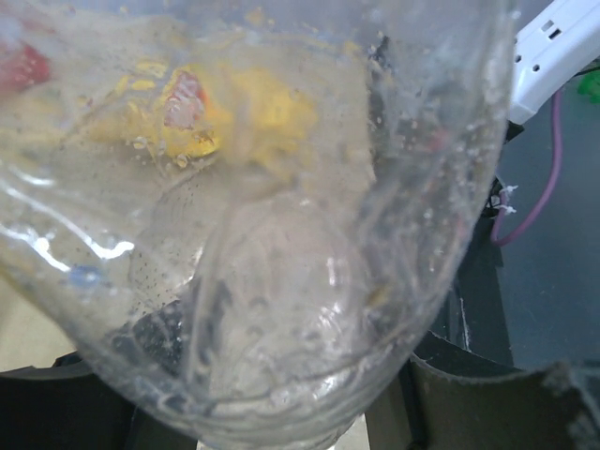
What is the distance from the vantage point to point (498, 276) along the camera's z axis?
1.411ft

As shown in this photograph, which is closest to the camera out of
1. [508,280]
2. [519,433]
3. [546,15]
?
[519,433]

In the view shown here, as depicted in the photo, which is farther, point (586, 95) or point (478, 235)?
point (586, 95)

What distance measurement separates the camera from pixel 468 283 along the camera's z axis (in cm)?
41.7

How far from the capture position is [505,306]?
1.354 ft

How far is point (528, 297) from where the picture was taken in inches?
16.64

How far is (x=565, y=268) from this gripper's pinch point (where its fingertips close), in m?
0.449

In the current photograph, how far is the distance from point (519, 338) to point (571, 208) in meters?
0.223

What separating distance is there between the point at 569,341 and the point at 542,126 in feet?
1.121

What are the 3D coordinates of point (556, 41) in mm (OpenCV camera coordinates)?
(205, -153, 296)

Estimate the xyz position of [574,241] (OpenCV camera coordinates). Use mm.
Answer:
(351, 17, 473)

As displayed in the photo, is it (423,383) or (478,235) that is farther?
(478,235)

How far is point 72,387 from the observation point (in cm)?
5.2

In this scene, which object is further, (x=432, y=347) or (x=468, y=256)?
(x=468, y=256)

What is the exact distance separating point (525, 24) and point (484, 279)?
0.261 metres

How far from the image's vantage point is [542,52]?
0.304 meters

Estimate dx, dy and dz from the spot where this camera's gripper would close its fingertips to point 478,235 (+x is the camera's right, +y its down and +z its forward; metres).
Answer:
(0.221, -0.015, 0.301)

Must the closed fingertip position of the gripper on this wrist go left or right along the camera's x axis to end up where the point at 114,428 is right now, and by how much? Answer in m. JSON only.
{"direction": "left", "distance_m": 0.025}

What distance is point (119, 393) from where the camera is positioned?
0.065 metres

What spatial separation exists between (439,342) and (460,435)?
32mm

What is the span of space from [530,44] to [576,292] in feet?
0.979

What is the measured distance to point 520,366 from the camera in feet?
1.256

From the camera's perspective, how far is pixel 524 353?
1.277 feet

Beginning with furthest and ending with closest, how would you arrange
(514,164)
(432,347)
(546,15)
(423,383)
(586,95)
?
(586,95)
(514,164)
(546,15)
(432,347)
(423,383)

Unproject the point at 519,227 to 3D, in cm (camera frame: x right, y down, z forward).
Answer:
(25.8, -0.1, 43.7)

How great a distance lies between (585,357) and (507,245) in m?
0.145

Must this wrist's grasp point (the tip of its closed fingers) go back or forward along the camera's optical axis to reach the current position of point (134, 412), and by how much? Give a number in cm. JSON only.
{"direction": "back", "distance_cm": 7.7}
